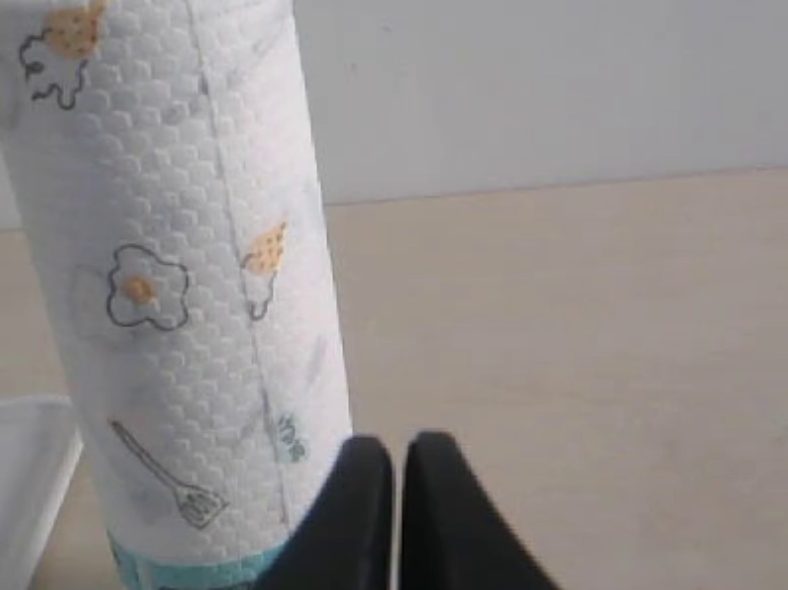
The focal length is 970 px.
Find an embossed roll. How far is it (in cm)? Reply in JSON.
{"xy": [141, 68], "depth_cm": 22.2}
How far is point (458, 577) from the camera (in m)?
0.083
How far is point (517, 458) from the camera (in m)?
0.441
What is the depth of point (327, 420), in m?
0.290
